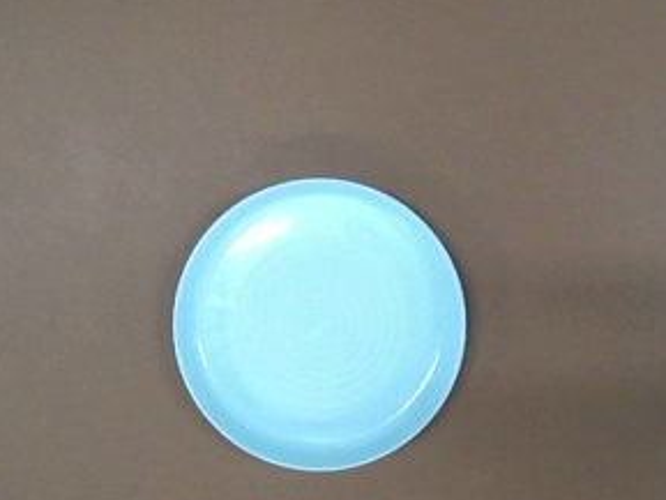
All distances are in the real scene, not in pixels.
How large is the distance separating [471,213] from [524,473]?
17.4 cm

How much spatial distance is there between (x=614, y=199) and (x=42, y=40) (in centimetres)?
38.8

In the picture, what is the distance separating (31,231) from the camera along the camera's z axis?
1.939 ft

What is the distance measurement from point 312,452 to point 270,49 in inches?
10.33

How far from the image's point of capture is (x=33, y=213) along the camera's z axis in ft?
1.939

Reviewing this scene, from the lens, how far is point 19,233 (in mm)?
591

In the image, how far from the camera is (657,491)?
577 millimetres

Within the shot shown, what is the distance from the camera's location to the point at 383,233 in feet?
1.886

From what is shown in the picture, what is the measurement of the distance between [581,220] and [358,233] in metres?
0.146

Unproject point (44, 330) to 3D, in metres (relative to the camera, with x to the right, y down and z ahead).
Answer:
(-0.188, 0.053, 0.591)

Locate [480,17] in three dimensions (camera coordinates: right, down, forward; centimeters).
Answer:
(9.6, -15.2, 58.0)

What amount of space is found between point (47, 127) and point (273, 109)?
0.148 m

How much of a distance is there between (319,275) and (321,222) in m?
0.034

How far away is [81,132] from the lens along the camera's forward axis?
590mm

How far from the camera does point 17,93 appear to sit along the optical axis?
0.591 m

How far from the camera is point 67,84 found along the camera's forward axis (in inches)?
23.22

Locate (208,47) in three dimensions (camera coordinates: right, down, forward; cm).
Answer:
(-8.1, -13.2, 58.6)

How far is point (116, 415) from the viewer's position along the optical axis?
0.589 metres
